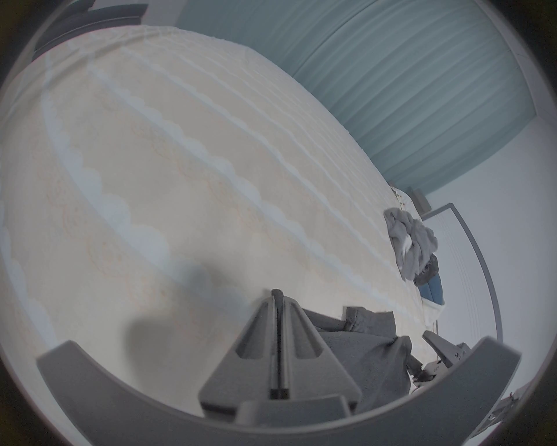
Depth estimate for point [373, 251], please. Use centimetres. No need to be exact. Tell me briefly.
Point [373, 251] appears at a camera distance of 23 cm.
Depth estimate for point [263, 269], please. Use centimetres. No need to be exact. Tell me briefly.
Point [263, 269] appears at a camera distance of 10 cm.
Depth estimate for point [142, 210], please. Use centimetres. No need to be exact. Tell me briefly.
Point [142, 210] appears at a camera distance of 7 cm.
